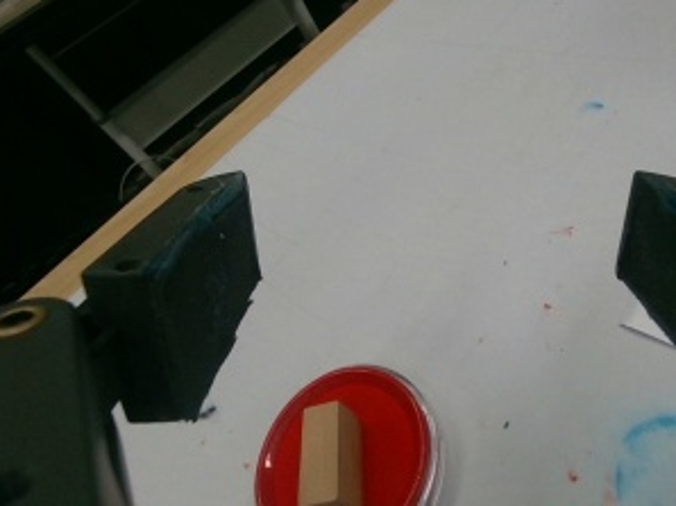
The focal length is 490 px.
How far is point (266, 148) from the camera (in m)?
0.40
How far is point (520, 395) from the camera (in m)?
0.20
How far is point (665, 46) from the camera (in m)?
0.30
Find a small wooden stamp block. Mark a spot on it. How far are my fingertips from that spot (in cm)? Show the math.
Where the fingertips would meet: pixel (434, 212), depth ≈ 10.8 cm
Small wooden stamp block: pixel (330, 457), depth ≈ 17.3 cm
Forward = object depth - fingertip depth = 17.3 - 10.8 = 6.5 cm
Right of the fingertips ≈ -3.4 cm
Down from the fingertips ≈ 8.3 cm
Total distance = √(forward² + right² + down²) = √(6.5² + (-3.4)² + 8.3²) = 11.1 cm
